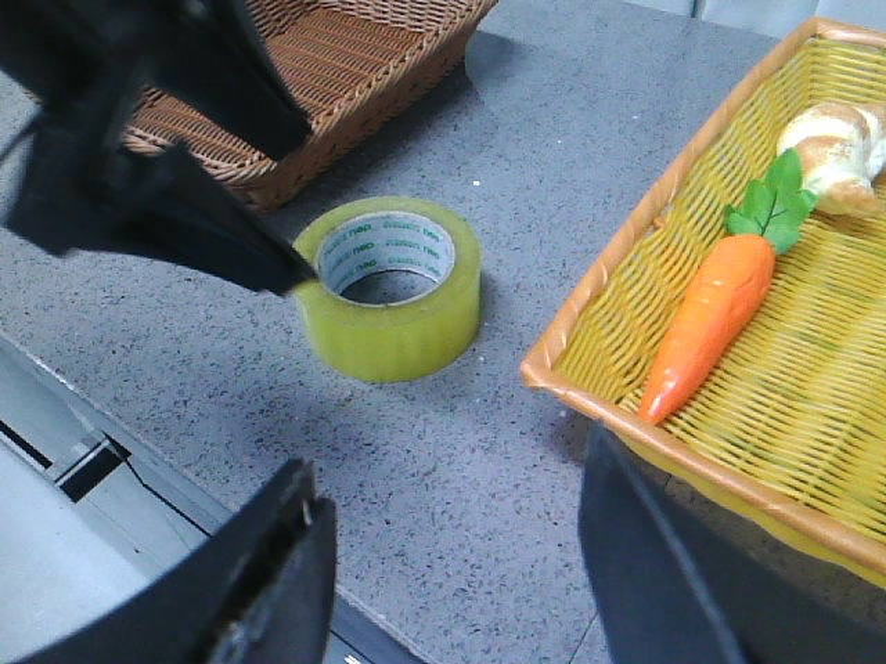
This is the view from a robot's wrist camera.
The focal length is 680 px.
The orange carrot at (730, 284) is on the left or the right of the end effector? Right
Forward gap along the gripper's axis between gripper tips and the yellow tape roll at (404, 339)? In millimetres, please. About 239mm
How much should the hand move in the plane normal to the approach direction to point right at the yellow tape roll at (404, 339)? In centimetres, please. Left: 2.3cm; down: 6.9cm
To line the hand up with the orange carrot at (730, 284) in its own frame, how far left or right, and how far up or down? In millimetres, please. Right: 154mm; down: 44mm
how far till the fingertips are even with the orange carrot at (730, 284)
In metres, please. About 0.259m
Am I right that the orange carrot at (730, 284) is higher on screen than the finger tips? Yes
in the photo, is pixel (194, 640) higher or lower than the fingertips Lower
